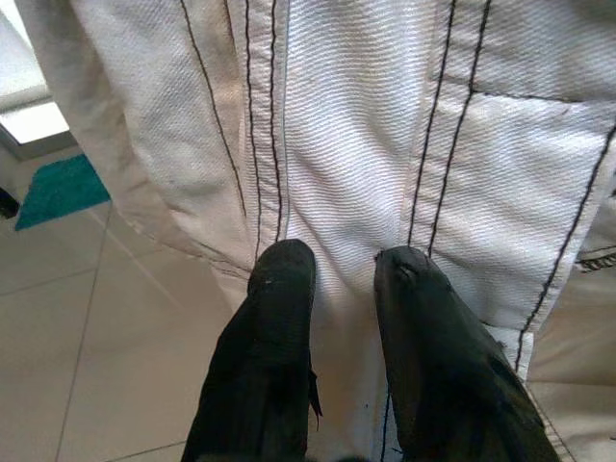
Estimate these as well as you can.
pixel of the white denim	(356,124)
